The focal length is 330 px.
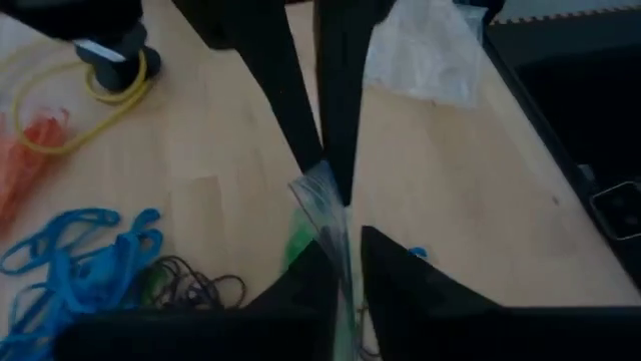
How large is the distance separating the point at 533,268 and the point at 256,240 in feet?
0.796

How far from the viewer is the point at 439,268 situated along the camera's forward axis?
27.7 cm

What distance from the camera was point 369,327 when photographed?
0.253 meters

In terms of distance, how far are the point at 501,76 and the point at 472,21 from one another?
0.086m

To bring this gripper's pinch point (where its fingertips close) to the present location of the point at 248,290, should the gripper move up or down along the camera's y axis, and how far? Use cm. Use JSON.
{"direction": "down", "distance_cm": 6.7}

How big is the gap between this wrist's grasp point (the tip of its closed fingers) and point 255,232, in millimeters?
187

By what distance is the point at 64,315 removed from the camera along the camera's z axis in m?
0.225

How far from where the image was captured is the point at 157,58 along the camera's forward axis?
35.1 cm

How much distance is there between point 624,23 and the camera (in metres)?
0.437

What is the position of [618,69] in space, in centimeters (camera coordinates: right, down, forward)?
(36.5, -14.0, 39.7)

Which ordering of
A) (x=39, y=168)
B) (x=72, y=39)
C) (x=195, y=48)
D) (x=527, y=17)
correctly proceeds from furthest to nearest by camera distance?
(x=527, y=17) > (x=195, y=48) > (x=39, y=168) > (x=72, y=39)

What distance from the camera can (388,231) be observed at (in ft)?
0.947

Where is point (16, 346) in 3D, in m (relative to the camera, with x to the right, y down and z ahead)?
(-0.212, 0.113, 0.223)

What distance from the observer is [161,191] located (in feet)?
0.963

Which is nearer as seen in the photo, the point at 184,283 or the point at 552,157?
the point at 184,283

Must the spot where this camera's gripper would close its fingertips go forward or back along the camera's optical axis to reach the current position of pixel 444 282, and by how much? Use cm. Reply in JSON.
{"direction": "back", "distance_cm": 4.2}

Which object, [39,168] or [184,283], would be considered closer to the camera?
[184,283]

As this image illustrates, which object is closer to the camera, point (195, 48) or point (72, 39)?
point (72, 39)

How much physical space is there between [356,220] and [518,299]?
0.150 metres

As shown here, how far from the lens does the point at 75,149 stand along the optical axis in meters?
0.307

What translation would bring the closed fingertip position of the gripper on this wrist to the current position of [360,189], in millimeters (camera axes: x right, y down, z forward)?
(25, -14, 196)

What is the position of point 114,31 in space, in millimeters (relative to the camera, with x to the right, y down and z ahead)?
(-83, -60, 128)

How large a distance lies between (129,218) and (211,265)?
0.283 ft

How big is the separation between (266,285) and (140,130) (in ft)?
0.654

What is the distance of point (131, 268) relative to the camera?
240 mm

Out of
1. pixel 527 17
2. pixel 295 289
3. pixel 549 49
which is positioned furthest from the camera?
pixel 527 17

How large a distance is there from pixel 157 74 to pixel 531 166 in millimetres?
406
